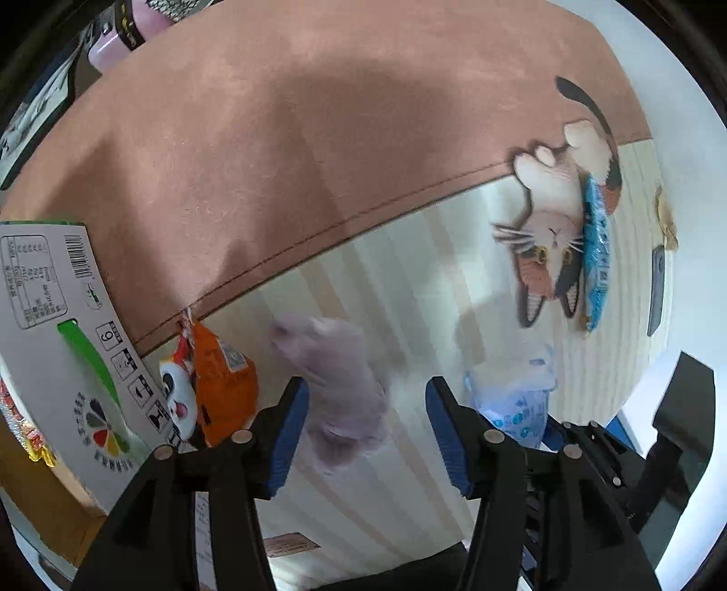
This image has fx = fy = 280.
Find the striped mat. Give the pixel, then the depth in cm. (x=409, y=282), 18.2 centimetres
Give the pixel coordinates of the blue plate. There isn't a blue plate in this view.
